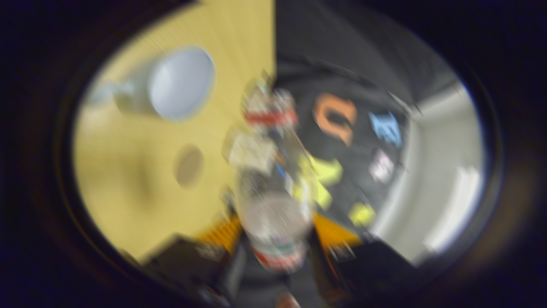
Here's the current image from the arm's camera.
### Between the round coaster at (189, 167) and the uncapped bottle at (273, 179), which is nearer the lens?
That's the uncapped bottle.

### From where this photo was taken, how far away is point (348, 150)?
Estimated at 87.3 centimetres.

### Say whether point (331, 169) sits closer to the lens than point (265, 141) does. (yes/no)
no

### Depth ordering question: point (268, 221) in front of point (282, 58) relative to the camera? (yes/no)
yes

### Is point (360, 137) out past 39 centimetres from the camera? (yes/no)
yes

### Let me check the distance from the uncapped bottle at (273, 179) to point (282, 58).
Roughly 109.2 centimetres.

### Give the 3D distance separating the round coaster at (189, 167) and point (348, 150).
It comes to 91.0 centimetres.

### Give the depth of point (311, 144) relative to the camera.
The camera is 82.7 centimetres from point (311, 144).

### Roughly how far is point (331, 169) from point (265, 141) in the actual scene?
Just about 85.9 centimetres.

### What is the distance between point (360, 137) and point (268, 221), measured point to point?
Straight line: 103.3 centimetres.

